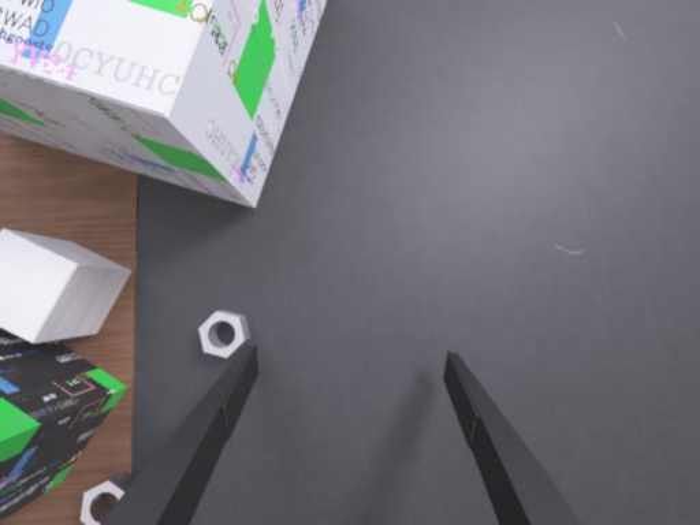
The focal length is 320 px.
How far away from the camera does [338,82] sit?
0.17 m

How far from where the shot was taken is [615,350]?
164 millimetres

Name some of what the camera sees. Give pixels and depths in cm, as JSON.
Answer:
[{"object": "cube", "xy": [54, 287], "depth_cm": 12.5}, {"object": "nut", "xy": [215, 342], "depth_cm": 15.3}]

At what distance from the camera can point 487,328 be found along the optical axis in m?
0.16

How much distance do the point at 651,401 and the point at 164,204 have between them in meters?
0.27

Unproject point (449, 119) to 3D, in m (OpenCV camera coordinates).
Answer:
(0.054, -0.078, 0.174)

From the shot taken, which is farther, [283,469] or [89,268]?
[283,469]

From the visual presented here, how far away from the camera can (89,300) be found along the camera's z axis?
14.1cm

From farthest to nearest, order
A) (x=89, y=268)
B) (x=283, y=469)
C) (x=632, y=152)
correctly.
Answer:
(x=632, y=152), (x=283, y=469), (x=89, y=268)

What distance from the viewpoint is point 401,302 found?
0.16 meters

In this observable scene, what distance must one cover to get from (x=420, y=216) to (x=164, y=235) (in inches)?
5.24

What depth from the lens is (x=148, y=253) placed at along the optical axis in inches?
6.38

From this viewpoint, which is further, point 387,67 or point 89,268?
point 387,67

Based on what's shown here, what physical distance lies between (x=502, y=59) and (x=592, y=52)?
2.08 inches

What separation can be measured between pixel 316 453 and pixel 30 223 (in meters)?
0.18

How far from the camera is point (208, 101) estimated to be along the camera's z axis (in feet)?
0.32

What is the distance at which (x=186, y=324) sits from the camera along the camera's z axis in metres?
0.16

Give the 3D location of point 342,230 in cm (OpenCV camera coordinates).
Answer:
(-0.4, -1.7, 16.6)
